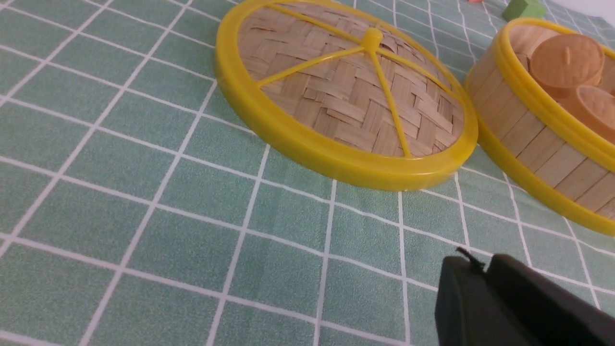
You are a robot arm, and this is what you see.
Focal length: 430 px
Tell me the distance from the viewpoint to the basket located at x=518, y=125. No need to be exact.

approximately 342 mm

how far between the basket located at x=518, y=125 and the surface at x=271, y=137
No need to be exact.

approximately 200 mm

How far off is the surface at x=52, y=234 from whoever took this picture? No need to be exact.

approximately 197 mm

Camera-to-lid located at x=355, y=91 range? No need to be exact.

approximately 304 mm

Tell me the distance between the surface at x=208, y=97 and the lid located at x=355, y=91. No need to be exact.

approximately 101 mm

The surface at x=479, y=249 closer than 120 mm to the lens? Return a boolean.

false

